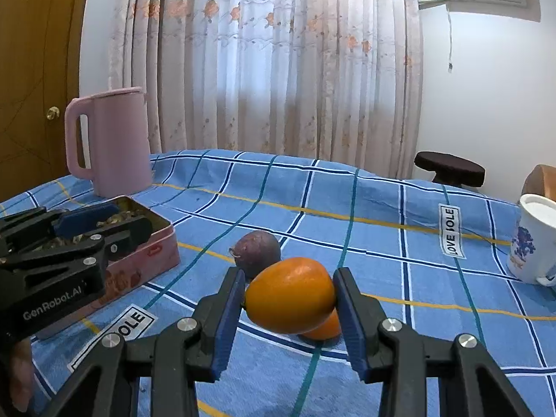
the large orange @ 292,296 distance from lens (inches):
4
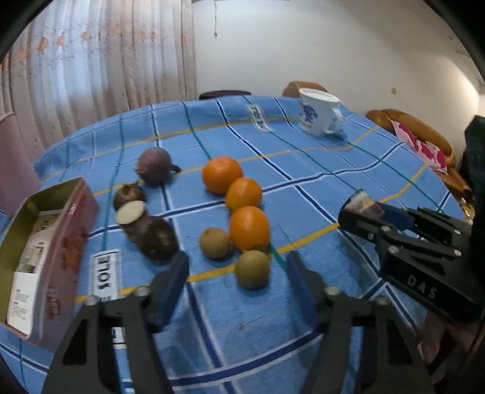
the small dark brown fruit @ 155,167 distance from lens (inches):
8
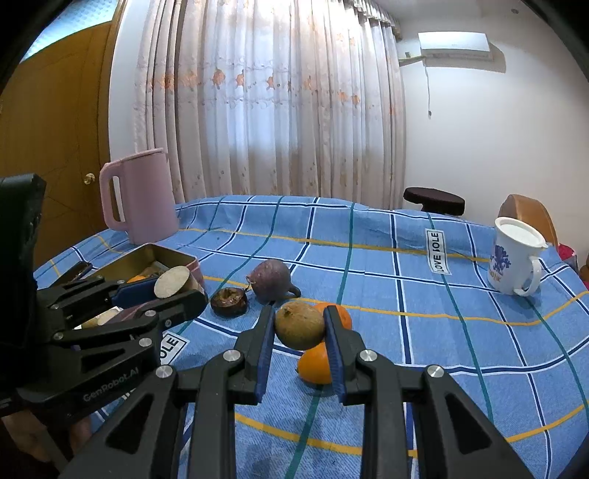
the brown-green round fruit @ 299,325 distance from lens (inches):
4
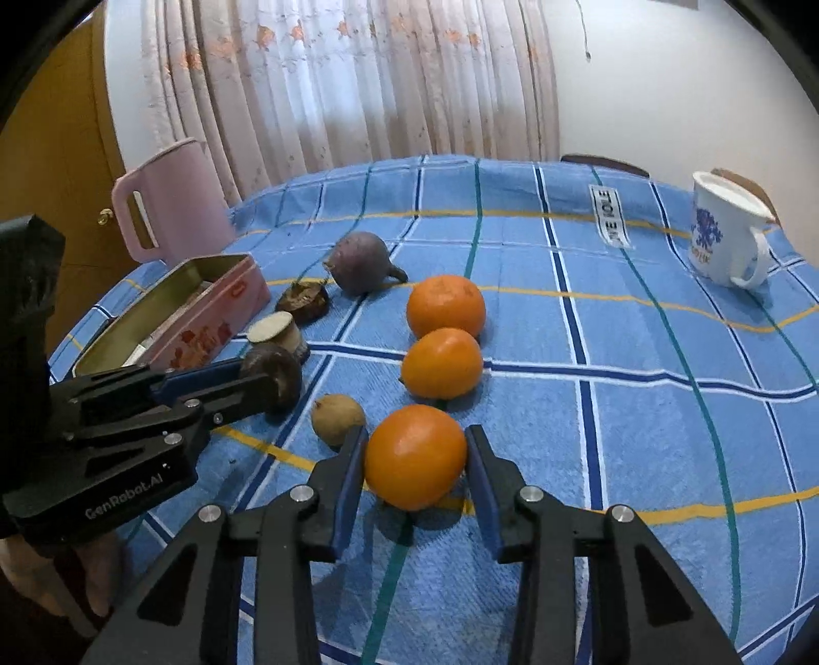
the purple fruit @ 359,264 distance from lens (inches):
9
